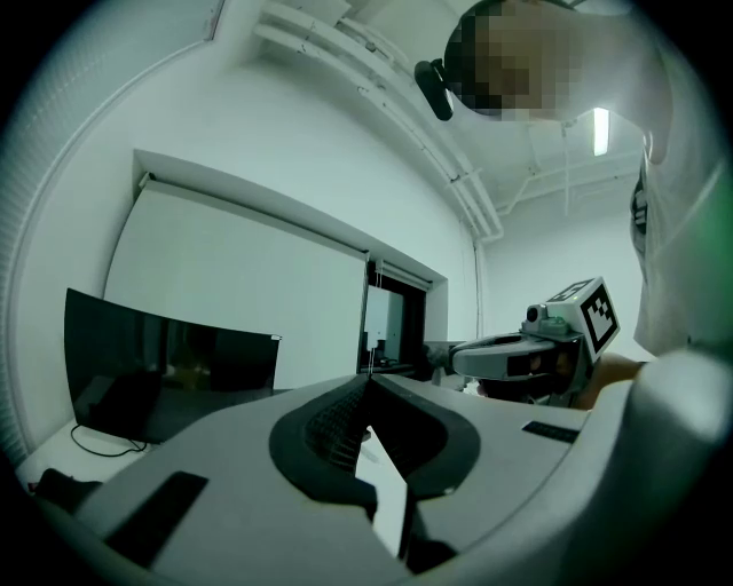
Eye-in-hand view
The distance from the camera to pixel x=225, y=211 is 64.1cm.
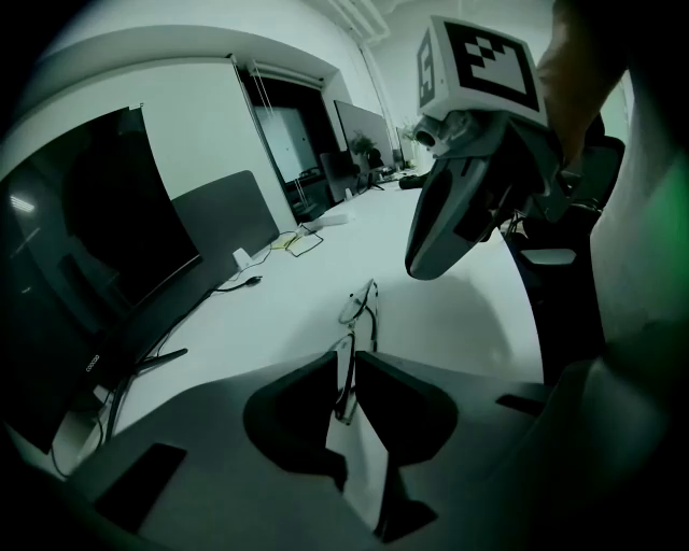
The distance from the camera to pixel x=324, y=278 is 27.6cm.
